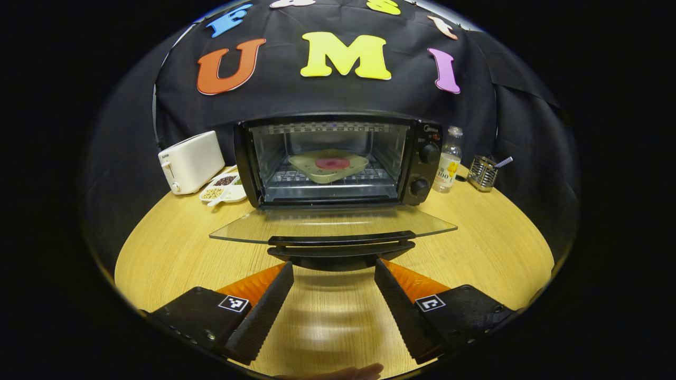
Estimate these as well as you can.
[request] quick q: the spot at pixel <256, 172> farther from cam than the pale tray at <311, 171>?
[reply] No.
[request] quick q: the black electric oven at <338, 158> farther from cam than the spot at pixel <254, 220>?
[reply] Yes.
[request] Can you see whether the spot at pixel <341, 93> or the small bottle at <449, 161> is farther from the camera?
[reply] The spot at pixel <341, 93>.
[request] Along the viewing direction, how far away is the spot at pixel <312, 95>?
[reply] 47.6 centimetres.
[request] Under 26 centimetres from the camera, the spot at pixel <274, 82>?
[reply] No.
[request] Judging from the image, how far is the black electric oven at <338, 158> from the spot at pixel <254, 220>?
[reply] 22.5 centimetres.
